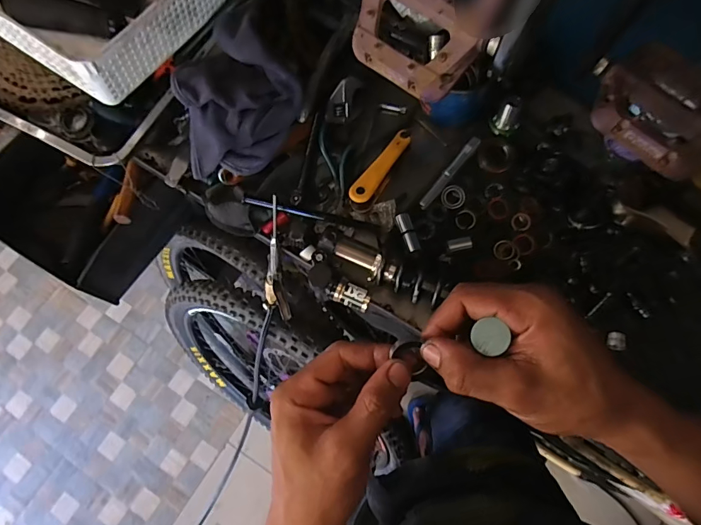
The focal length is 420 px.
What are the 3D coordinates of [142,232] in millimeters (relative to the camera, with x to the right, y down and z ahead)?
(-410, -60, 854)

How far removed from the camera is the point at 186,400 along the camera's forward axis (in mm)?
1358

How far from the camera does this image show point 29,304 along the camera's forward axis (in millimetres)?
1482

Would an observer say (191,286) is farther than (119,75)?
Yes

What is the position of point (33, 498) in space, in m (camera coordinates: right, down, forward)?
(-0.940, 0.704, 1.298)

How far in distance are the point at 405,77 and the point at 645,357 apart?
18.14 inches

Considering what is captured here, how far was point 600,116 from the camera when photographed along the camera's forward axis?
1.002 ft

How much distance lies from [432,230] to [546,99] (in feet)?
0.869

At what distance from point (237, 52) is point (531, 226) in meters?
0.435

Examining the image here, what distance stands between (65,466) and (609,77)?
1649 millimetres

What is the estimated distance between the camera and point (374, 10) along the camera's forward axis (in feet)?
0.953

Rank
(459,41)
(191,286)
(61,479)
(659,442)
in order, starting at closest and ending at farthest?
(659,442) < (459,41) < (191,286) < (61,479)

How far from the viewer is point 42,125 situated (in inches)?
22.07

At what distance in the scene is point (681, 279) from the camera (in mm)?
521

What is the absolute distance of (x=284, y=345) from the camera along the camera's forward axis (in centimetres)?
74.8

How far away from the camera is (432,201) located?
1.904 ft

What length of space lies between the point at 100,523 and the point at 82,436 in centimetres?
25.8

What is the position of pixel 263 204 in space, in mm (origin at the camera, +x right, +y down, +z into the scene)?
(-112, -76, 549)

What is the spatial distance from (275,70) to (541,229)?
402mm

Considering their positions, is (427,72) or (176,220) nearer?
(427,72)

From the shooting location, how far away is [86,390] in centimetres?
138.7

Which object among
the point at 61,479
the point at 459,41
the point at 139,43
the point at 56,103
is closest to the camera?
the point at 459,41

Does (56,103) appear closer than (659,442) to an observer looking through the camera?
No
